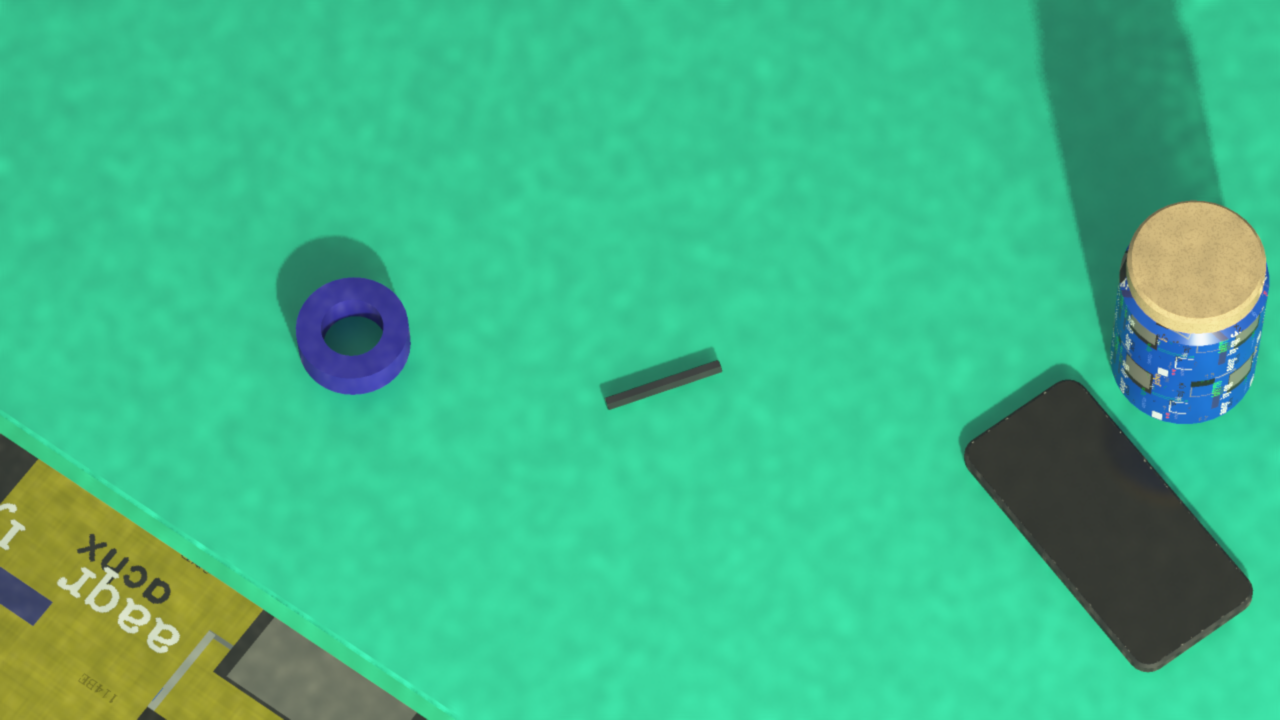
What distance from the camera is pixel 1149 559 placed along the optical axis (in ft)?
9.64

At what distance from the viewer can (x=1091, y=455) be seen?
2964 millimetres

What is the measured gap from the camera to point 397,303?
9.836 feet

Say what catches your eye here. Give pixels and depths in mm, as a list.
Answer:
- phone (1108, 525): 2947 mm
- jar (1189, 312): 2878 mm

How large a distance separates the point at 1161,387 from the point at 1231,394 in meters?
0.04

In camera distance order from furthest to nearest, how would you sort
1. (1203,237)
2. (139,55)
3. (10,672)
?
(10,672) > (139,55) > (1203,237)

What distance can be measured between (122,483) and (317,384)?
0.11 metres

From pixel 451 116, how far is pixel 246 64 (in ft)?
0.37

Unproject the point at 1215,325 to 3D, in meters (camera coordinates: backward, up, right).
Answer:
(-2.881, 0.017, 0.282)

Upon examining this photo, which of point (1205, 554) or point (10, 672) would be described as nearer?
point (1205, 554)

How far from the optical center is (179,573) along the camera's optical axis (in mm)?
3860

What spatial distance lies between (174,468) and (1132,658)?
19.43 inches

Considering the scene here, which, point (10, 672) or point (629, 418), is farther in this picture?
point (10, 672)

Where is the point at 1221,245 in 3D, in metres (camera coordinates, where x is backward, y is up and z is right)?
(-2.894, 0.056, 0.286)

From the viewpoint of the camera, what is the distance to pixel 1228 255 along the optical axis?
9.486ft

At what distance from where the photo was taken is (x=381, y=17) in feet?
10.15

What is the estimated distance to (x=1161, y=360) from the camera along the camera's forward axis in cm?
291.6

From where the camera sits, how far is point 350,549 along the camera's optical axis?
295.9 centimetres
